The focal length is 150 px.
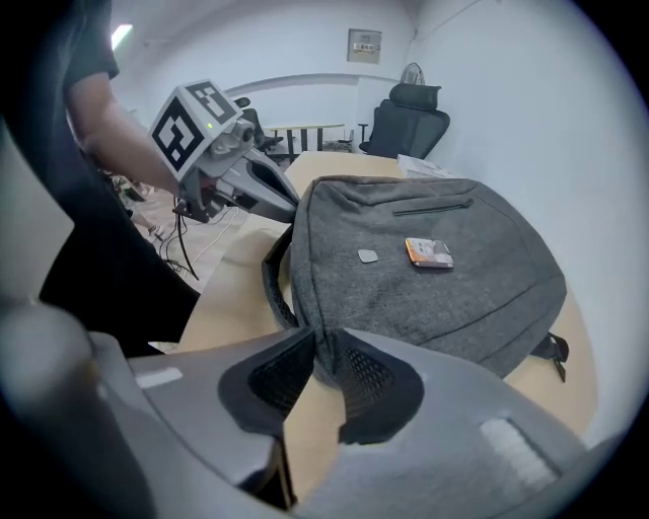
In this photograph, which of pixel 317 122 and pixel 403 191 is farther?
pixel 317 122

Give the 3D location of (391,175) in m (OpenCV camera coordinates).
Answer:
(0.203, -0.234, 0.418)

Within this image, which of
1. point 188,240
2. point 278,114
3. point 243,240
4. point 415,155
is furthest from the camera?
point 278,114

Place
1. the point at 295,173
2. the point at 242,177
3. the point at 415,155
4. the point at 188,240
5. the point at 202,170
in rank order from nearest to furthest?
the point at 202,170 < the point at 242,177 < the point at 295,173 < the point at 415,155 < the point at 188,240

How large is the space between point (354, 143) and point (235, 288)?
262.8 cm

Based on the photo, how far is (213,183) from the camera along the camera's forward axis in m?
0.13

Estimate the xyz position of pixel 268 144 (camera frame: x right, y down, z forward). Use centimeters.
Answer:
(-87.4, -165.5, 198.1)

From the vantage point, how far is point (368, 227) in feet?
0.67

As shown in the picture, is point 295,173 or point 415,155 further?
point 415,155

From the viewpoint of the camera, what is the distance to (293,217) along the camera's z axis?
18.7 cm

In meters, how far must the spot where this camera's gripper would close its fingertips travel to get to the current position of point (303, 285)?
0.04

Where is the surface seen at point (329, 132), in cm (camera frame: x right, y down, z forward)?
(5.7, -186.0, 201.3)

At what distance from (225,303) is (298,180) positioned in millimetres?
337

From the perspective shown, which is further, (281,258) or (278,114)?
(278,114)

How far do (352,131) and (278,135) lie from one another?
1.16 metres

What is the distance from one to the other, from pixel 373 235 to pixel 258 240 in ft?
0.60

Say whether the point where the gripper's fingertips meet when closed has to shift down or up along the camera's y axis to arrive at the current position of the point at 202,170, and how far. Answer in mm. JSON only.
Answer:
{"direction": "up", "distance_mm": 128}

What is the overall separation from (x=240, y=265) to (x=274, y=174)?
139 millimetres

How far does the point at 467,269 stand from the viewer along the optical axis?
175 millimetres

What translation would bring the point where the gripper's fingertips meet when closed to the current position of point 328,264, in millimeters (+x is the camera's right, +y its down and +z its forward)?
(10, -41, 59)

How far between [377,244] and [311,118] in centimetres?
267.7

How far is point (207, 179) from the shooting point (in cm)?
12.3

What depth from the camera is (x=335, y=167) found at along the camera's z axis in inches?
17.33

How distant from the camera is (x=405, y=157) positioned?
0.44m

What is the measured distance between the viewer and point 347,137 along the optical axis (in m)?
2.02

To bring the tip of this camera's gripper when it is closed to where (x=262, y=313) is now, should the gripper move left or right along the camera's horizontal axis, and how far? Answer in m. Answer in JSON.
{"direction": "left", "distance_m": 0.068}

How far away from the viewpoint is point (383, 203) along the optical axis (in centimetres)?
25.1
